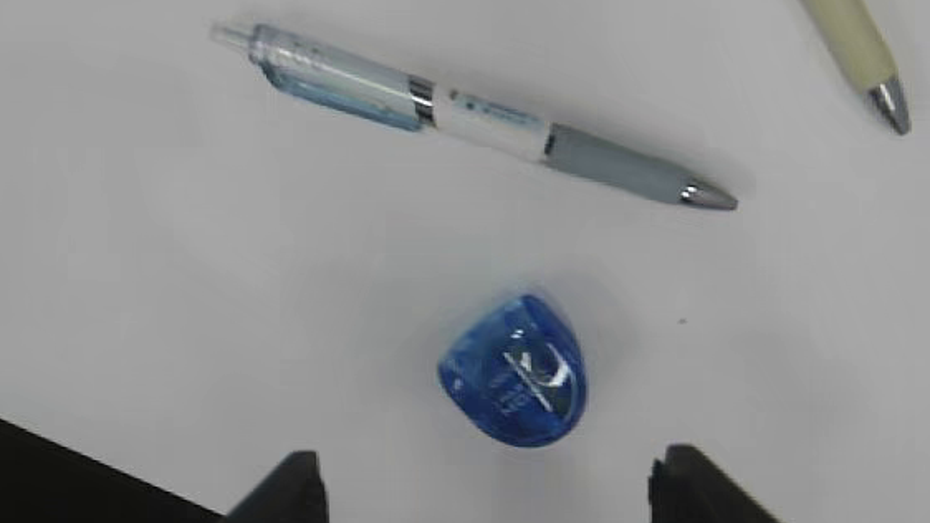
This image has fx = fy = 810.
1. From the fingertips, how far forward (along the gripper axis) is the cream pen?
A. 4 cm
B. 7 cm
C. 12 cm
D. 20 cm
C
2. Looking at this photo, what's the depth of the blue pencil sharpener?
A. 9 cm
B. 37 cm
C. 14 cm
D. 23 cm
D
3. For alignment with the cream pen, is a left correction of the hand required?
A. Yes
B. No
B
